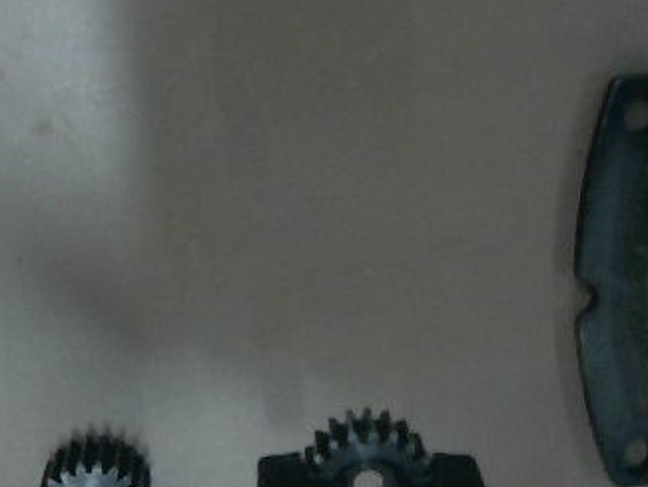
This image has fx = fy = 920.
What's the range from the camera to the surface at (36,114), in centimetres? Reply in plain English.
Roughly 16.6 cm from the viewpoint.

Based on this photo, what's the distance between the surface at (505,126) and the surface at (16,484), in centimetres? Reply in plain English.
I get 12.0 cm.

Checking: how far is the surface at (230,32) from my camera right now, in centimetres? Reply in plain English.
That's 16.7 cm.

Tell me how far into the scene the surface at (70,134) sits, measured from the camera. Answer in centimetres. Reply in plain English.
About 16.8 cm from the camera.

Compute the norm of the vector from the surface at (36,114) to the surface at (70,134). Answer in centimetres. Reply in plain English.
My estimate is 0.7 cm.

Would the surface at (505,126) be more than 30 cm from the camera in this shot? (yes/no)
No.

